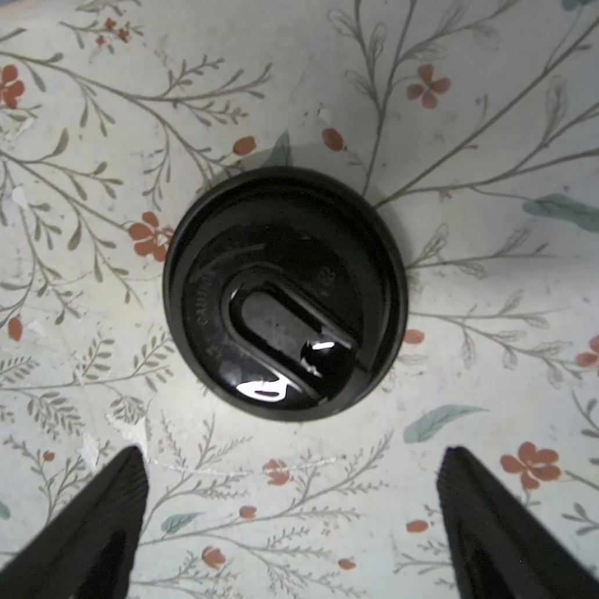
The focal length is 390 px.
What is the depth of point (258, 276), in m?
0.129
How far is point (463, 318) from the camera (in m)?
0.140
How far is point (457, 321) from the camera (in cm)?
14.1
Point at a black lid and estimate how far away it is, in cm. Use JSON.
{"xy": [287, 300], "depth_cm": 12.9}
